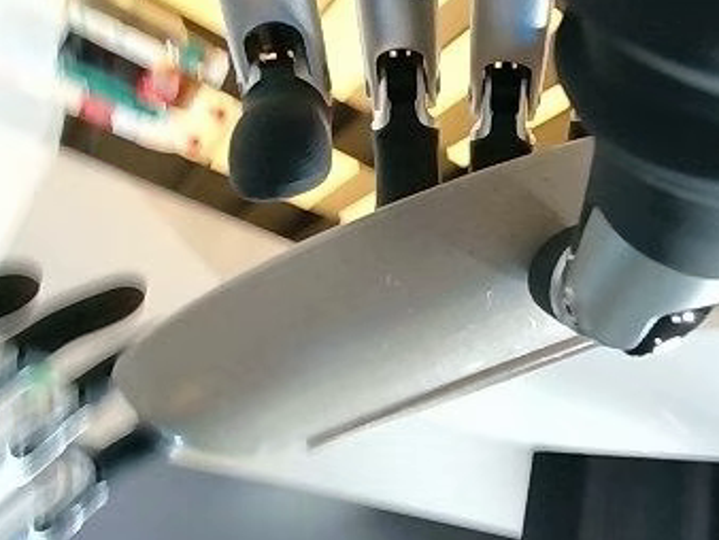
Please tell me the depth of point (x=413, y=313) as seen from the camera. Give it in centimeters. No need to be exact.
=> Somewhere near 13 centimeters.
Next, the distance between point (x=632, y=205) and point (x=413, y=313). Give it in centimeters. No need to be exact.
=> It's about 6 centimeters.
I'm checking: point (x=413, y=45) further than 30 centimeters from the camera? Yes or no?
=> no
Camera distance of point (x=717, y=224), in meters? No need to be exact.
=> Close to 0.07 meters.
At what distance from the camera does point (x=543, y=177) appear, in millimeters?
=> It's 119 millimeters away.
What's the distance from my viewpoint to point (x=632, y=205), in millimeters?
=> 74 millimeters, roughly.
